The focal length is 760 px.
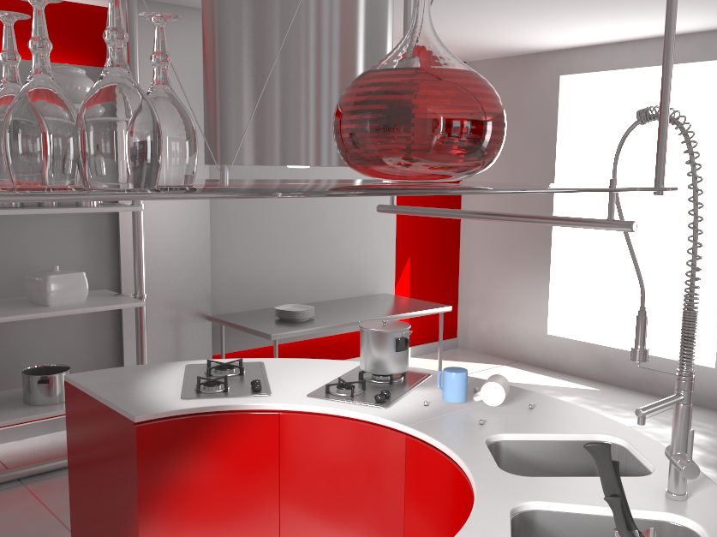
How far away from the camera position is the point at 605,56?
5742 mm

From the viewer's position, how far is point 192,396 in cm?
254

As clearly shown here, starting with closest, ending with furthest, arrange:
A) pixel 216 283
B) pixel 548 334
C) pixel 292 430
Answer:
pixel 292 430, pixel 216 283, pixel 548 334

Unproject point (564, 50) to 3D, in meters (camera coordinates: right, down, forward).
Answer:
(1.62, -1.72, 6.01)

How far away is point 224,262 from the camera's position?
5043mm

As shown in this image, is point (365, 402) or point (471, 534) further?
point (365, 402)

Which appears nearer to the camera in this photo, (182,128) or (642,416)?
(182,128)

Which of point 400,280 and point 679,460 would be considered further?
point 400,280

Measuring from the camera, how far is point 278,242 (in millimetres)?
5312

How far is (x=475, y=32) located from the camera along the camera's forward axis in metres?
5.32

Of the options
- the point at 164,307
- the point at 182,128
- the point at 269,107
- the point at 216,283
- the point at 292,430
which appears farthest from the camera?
the point at 216,283

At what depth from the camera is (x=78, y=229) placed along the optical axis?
4395mm

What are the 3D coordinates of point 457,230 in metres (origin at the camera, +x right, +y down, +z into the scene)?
(0.90, -0.34, 6.95)

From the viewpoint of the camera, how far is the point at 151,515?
2.41 m

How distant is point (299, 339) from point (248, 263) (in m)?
0.73

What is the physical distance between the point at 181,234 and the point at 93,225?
53 cm

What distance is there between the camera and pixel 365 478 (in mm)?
2409

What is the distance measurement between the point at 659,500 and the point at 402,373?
1.18 m

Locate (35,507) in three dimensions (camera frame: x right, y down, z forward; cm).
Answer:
(-156, 116, 368)

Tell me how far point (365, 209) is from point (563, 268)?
1822mm

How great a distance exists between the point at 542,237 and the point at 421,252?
105 cm

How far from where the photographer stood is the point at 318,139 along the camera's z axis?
2.34 meters

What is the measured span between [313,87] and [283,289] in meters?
3.16
